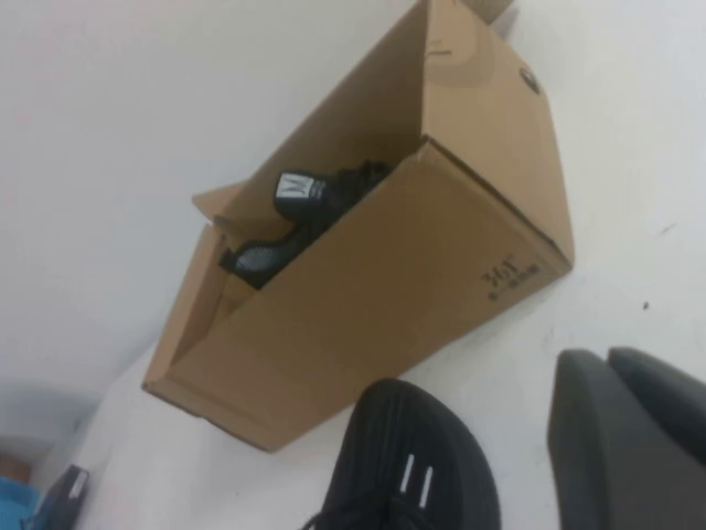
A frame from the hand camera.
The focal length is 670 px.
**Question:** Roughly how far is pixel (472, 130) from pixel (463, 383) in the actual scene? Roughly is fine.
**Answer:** about 157 mm

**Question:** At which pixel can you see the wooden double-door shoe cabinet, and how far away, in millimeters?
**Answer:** I don't see a wooden double-door shoe cabinet.

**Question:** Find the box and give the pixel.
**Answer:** (386, 287)

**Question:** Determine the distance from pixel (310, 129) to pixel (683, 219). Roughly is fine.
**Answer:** about 308 mm

